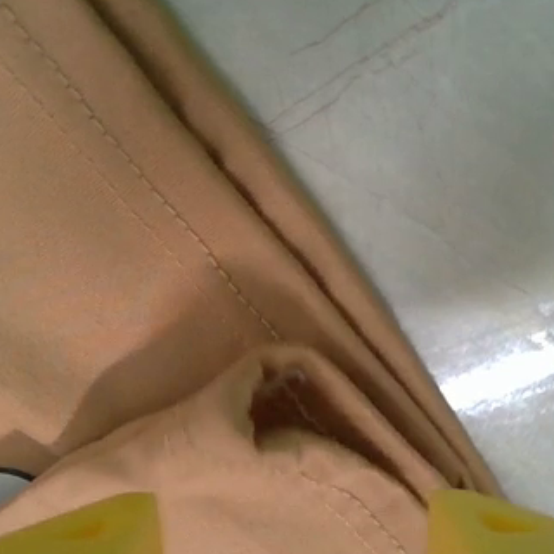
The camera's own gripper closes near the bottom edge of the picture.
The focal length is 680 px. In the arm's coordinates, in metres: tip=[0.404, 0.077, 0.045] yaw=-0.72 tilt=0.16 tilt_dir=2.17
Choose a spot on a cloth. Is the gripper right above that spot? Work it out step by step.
Cloth: pixel (291, 492)
Where the gripper would land: (314, 412)
Error right in the image ≈ -0.003 m
Error up in the image ≈ -0.016 m
Image right, in the arm's axes = (cos(yaw), sin(yaw)) = (cos(-0.72), sin(-0.72)) = (0.752, -0.659)
Image up, in the arm's axes = (-sin(yaw), cos(yaw)) = (0.659, 0.752)
Move = error right * image right + error up * image up = -0.003 * (0.752, -0.659) + (-0.016) * (0.659, 0.752) = (-0.013, -0.010) m
Target = tip + move = (0.404, 0.077) + (-0.013, -0.010) = (0.391, 0.067) m
Length of the move = sqrt((-0.013)^2 + (-0.010)^2) = 0.016 m
Lined up (within 0.02 m)? 0.016 < 0.02, so yes
